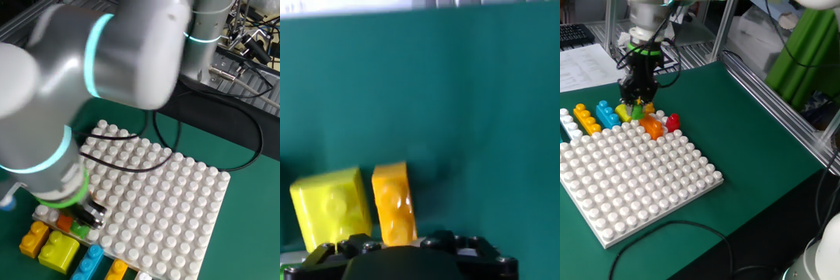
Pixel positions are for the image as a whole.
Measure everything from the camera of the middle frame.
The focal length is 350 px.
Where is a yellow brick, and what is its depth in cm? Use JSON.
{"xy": [331, 206], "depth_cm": 29.5}
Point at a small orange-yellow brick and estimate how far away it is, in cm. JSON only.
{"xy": [391, 203], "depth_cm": 29.5}
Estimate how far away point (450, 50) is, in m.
0.32
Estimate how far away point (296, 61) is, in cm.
32.8
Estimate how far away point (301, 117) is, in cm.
33.9
